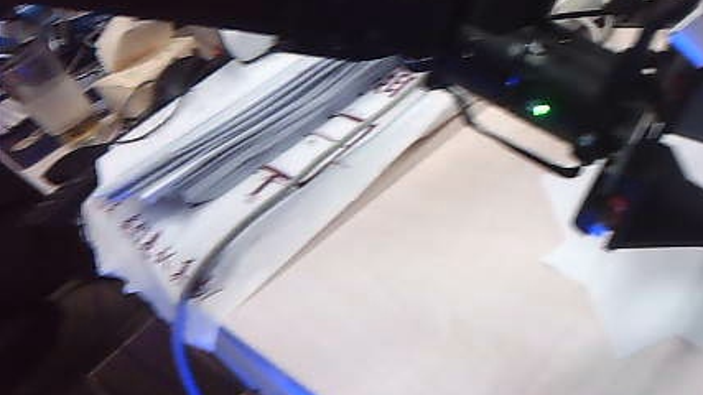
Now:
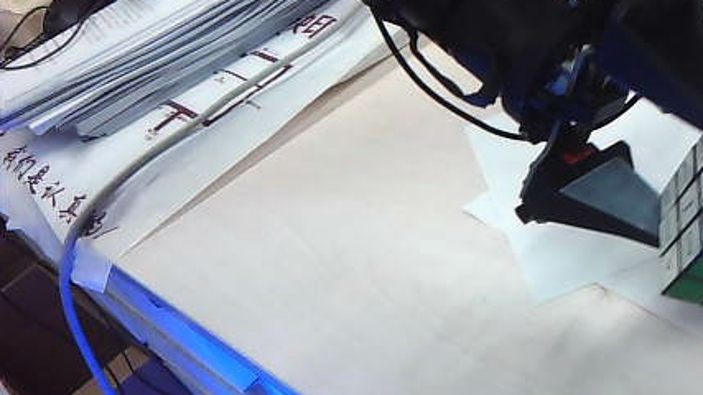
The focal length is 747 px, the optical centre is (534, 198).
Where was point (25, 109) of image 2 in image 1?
[137, 180]
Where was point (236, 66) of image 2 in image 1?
[324, 128]
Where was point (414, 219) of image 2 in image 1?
[494, 272]
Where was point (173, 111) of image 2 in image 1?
[269, 174]
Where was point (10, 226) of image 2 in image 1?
[130, 288]
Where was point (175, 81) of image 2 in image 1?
[270, 146]
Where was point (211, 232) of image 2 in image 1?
[307, 291]
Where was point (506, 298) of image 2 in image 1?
[585, 352]
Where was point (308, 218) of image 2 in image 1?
[395, 274]
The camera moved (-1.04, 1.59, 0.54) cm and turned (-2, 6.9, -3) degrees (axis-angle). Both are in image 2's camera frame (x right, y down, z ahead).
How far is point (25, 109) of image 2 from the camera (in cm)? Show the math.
Same point in image 1: (137, 180)
Lens distortion: small
Corrected for the turn = (137, 180) rotated by (2, -6.9, 3) degrees = (15, 127)
Disparity in y = 127 − 109 = 18 px
Pixels from centre = 127 − 198 = -71 px
Depth = (focal length × move down − pixels from centre × move ahead) ÷ disparity = (747 × 1.59 − (-71) × 0.54) ÷ 18 = (1187.73 − (-38.34)) ÷ 18 = 1226.07 ÷ 18 = 68.1 cm
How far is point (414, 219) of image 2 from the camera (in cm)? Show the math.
Same point in image 1: (494, 272)
Lens distortion: small
Corrected for the turn = (494, 272) rotated by (2, -6.9, 3) degrees = (400, 242)
Disparity in y = 242 − 219 = 23 px
Pixels from centre = 242 − 198 = 44 px
Depth = (focal length × move down − pixels from centre × move ahead) ÷ disparity = (747 × 1.59 − 44 × 0.54) ÷ 23 = (1187.73 − 23.76) ÷ 23 = 1163.97 ÷ 23 = 50.6 cm
